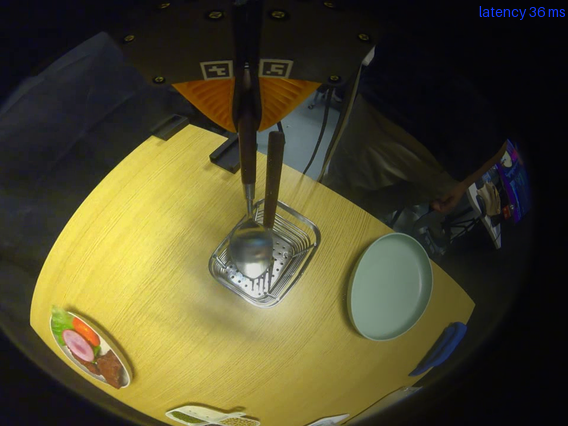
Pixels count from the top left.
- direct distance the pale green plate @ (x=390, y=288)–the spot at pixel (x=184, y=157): 0.450 metres
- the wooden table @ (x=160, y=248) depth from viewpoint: 0.234 metres
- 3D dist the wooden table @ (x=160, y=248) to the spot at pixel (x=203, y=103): 0.236 metres
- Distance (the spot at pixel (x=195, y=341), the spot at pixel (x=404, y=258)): 0.369 metres
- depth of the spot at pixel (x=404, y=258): 0.300 metres
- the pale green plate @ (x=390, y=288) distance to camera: 0.271 metres
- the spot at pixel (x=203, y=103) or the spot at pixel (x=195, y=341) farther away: the spot at pixel (x=195, y=341)
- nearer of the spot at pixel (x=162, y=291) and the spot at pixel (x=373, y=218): the spot at pixel (x=162, y=291)
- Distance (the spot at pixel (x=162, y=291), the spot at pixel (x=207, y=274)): 0.074 metres
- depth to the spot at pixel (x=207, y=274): 0.235 metres
